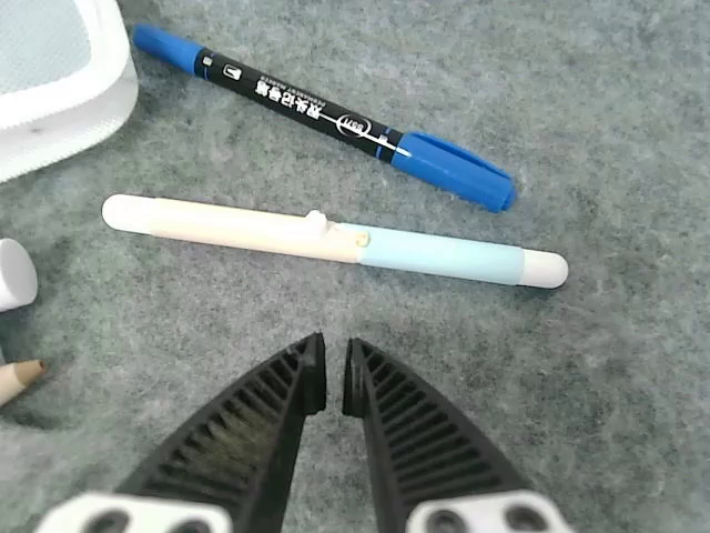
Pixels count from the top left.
Q1. Check which of the cream-and-pale-blue pen located at 333,239 and pixel 203,456 is farther from the camera.
A1. cream-and-pale-blue pen located at 333,239

Q2. So how much further back is the blue marker located at 322,117 than pixel 505,474, then? In meters, please. Digits only.
A2. 0.083

Q3. i need the depth for pixel 403,483
In meters, please. Digits only.
A3. 0.084

Q4. the camera and pixel 619,281 less than 0.07 meters apart? Return a boolean.
A4. false

